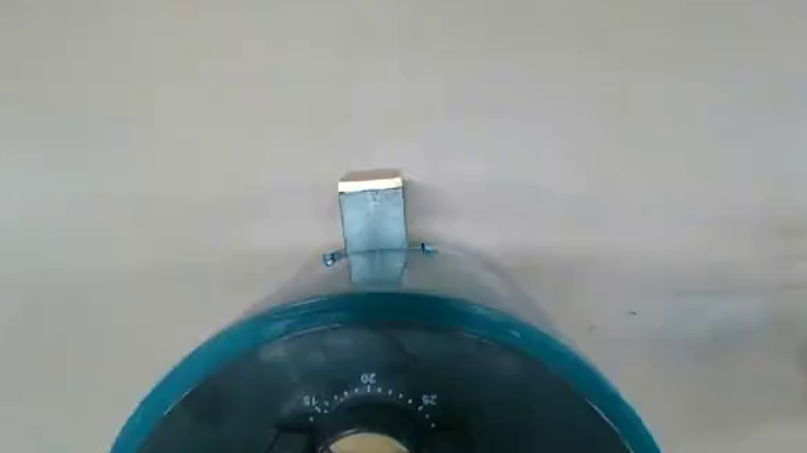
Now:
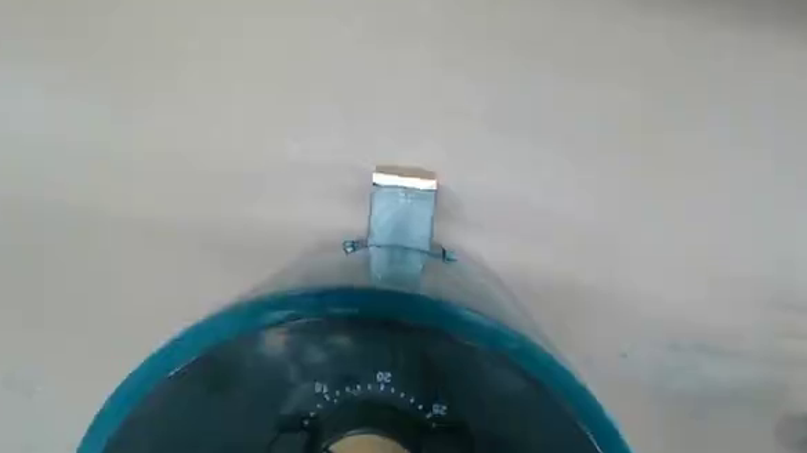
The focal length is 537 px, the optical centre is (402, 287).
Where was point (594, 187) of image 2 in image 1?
[565, 153]
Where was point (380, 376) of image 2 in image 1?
[364, 378]
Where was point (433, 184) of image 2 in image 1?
[397, 181]
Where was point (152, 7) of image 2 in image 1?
[98, 65]
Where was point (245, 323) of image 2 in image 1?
[227, 351]
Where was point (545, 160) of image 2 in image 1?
[510, 137]
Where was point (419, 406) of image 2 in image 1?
[409, 401]
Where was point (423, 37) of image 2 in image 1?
[367, 41]
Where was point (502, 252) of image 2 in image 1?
[486, 235]
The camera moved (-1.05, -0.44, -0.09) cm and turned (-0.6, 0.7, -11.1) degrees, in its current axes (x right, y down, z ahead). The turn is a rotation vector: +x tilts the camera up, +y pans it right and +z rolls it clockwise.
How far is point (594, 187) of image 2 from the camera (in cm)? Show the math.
Same point in image 1: (565, 153)
Lens distortion: small
With the camera's turn undone = (565, 153) rotated by (0.6, -0.7, 11.1) degrees = (581, 181)
Shift in x = 581 - 594 = -13 px
Pixels from centre = 581 - 402 = 179 px
Depth = (focal length * move right - pixels from centre * move ahead) / shift = (537 * (-1.05) - 179 * (-0.09)) / (-13) = (-563.85 - (-16.11)) / (-13) = -547.74 / (-13) = 42.1 cm
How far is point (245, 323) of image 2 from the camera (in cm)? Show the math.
Same point in image 1: (227, 351)
Lens distortion: small
With the camera's turn undone = (227, 351) rotated by (0.6, -0.7, 11.1) degrees = (211, 310)
Shift in x = 211 - 245 = -34 px
Pixels from centre = 211 - 402 = -191 px
Depth = (focal length * move right - pixels from centre * move ahead) / shift = (537 * (-1.05) - (-191) * (-0.09)) / (-34) = (-563.85 - 17.19) / (-34) = -581.04 / (-34) = 17.1 cm
